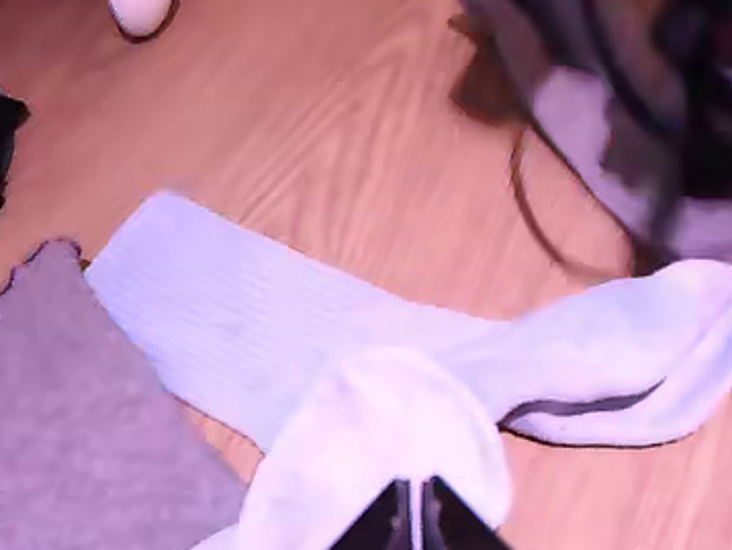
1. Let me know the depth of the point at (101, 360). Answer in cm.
That's 34.2cm.
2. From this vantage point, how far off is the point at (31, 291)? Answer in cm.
That's 37.0cm.
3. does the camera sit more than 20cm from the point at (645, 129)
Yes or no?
Yes.
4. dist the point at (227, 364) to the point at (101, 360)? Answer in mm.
Close to 54mm.
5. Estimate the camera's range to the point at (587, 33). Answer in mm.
The camera is 385mm from the point at (587, 33).
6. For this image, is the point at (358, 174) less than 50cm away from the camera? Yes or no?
Yes.
